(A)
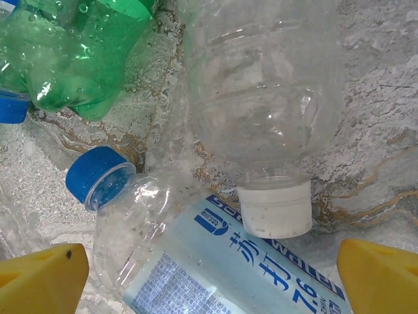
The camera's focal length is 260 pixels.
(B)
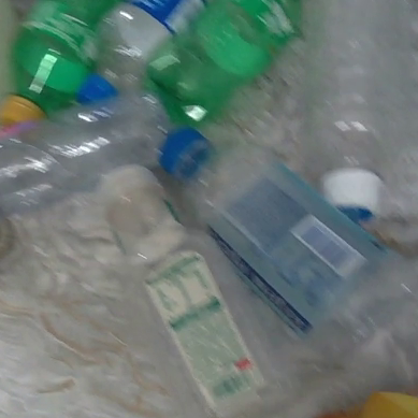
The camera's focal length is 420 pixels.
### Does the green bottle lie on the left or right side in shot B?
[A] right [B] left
[B]

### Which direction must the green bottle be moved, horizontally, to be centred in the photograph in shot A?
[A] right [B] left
[A]

